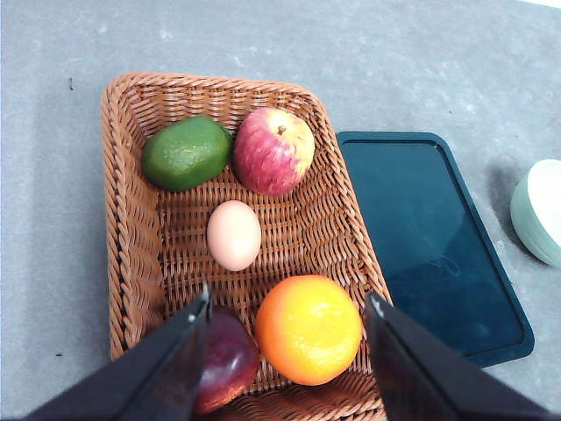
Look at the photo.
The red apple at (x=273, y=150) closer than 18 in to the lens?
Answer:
yes
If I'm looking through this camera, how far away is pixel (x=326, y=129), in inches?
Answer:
14.9
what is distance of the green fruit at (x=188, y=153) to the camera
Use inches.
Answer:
12.6
